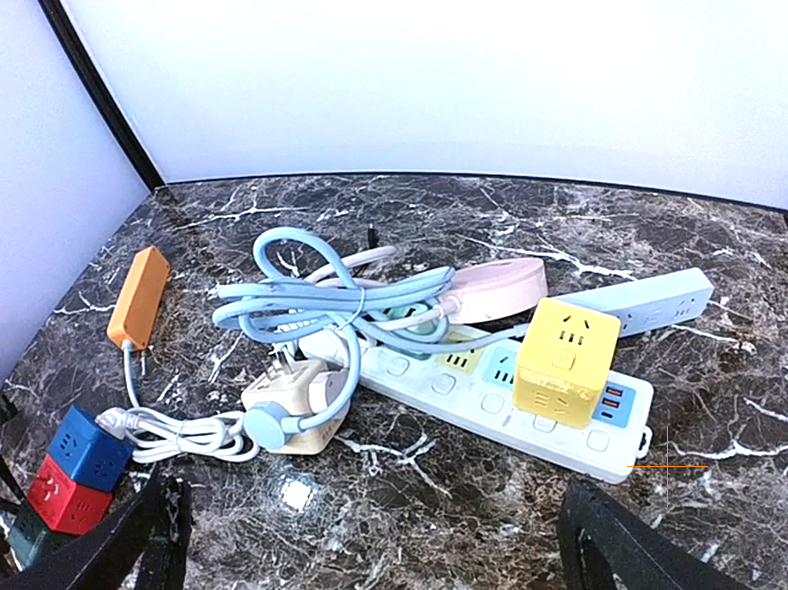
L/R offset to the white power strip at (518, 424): 9.7 cm to the right
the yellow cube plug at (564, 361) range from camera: 24.0 cm
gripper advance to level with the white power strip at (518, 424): 15.4 cm
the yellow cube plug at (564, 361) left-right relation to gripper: Right
